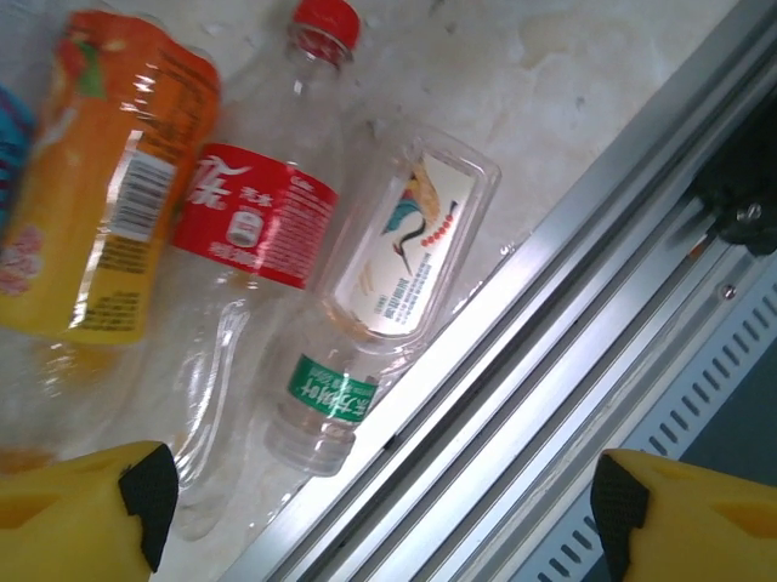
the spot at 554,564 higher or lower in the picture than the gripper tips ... lower
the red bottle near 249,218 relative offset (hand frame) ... 0.052 m to the left, 0.017 m up, 0.109 m forward
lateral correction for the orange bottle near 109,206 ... 0.103 m to the left
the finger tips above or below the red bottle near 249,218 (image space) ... below
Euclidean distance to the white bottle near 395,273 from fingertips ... 0.116 m
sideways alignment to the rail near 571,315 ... 0.113 m to the right
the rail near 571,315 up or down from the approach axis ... down
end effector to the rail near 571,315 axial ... 0.184 m
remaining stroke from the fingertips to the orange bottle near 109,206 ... 0.105 m
